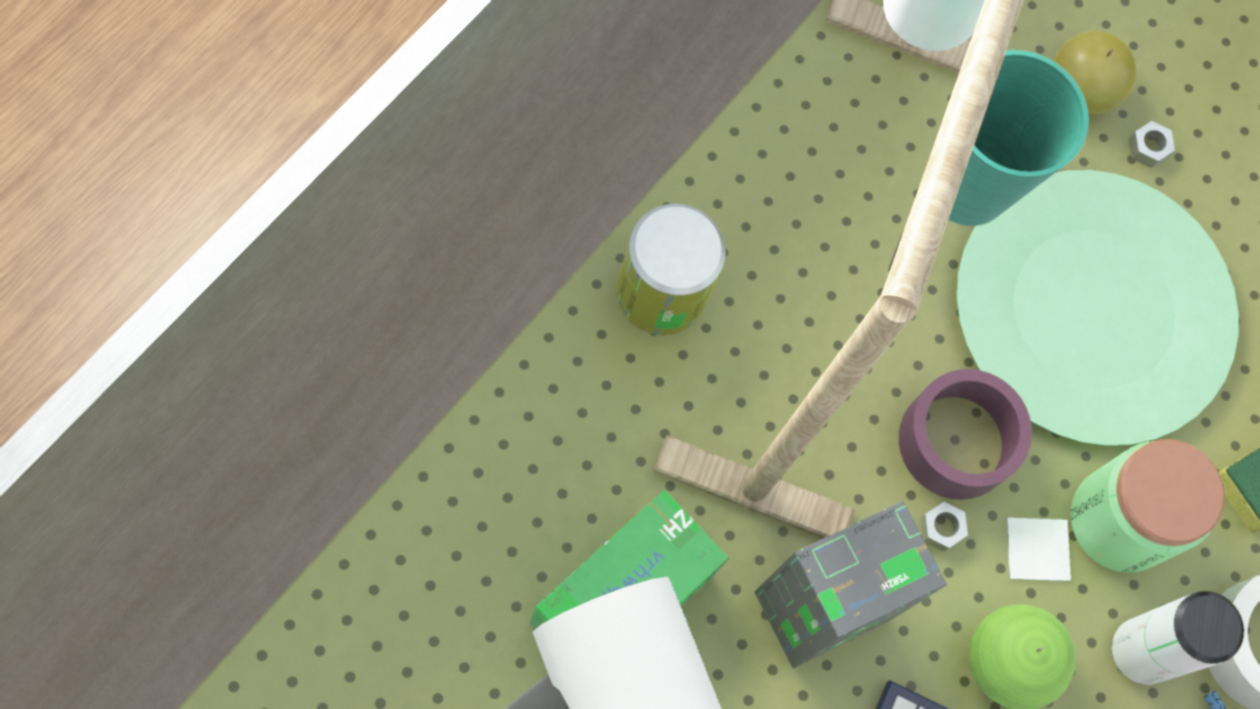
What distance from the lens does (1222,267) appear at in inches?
60.46

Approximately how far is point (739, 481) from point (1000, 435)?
22.4cm

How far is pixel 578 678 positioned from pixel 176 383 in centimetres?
52.3

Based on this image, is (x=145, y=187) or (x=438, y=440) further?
(x=145, y=187)

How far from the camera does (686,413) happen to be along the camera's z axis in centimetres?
146.2

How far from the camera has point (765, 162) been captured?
5.034 feet

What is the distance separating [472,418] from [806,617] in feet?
1.039

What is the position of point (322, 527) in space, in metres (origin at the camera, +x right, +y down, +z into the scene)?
(-0.322, 0.182, 1.909)

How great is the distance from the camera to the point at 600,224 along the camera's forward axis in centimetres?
204.8

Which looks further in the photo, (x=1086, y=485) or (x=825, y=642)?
(x=1086, y=485)

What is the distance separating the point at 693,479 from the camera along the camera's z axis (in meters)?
1.435

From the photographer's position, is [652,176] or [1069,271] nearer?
[1069,271]

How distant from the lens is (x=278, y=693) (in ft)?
4.475

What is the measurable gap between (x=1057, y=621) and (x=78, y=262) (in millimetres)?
1485

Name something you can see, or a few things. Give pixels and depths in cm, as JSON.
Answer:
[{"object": "can", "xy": [670, 269], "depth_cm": 137.9}]

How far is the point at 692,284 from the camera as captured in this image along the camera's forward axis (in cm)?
137.7

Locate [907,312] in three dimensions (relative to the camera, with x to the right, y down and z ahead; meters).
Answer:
(0.153, -0.023, 1.001)

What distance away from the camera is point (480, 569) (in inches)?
55.42
